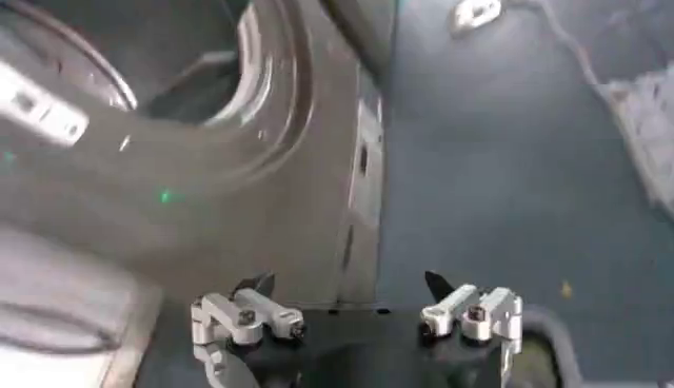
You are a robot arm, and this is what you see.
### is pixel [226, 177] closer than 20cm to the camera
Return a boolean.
false

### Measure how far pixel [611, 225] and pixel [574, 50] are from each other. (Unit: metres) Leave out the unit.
0.36

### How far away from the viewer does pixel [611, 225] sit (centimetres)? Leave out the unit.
47

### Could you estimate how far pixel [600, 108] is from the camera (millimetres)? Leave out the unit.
561

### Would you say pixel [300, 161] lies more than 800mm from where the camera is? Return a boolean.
false

